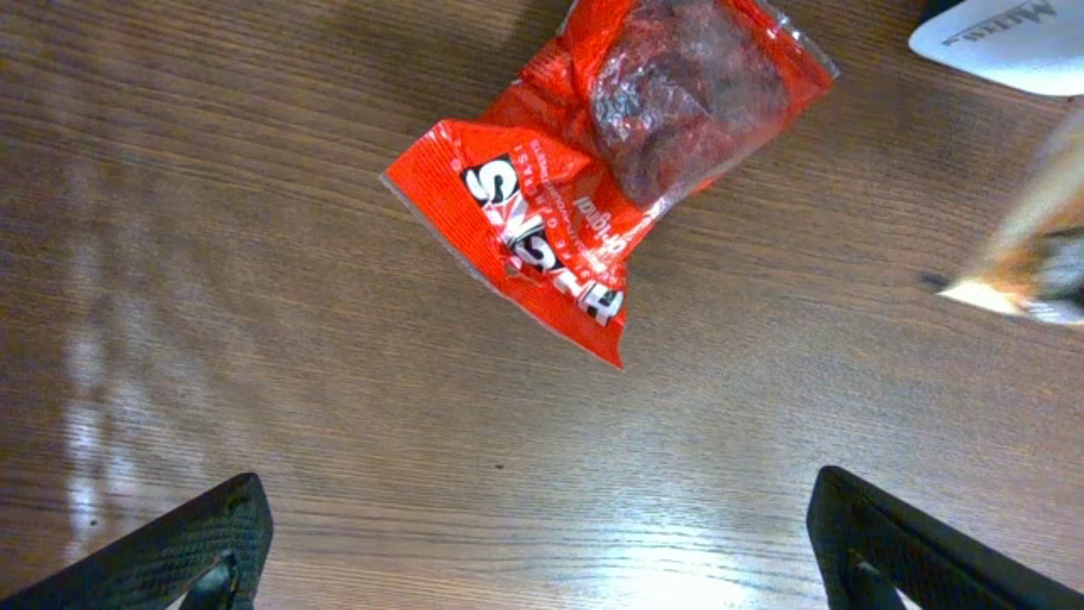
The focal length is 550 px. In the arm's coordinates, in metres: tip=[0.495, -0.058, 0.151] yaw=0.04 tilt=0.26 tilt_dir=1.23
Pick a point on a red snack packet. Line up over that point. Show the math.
Red snack packet: at (668, 82)
Going straight down, the gripper lands at: (507, 305)
Error right in the picture ~ 0.056 m
Error up in the picture ~ 0.090 m
Picture right, in the arm's axes = (cos(yaw), sin(yaw)) = (cos(0.04), sin(0.04)) = (0.999, 0.040)
Picture up, in the arm's axes = (-sin(yaw), cos(yaw)) = (-0.040, 0.999)
Move = error right * picture right + error up * picture up = 0.056 * (0.999, 0.040) + 0.090 * (-0.040, 0.999) = (0.052, 0.092) m
Target = tip + move = (0.495, -0.058) + (0.052, 0.092) = (0.547, 0.034) m
Distance to move = sqrt(0.052**2 + 0.092**2) = 0.106 m
Already lined up (within 0.02 m)? 0.106 >= 0.02, so no
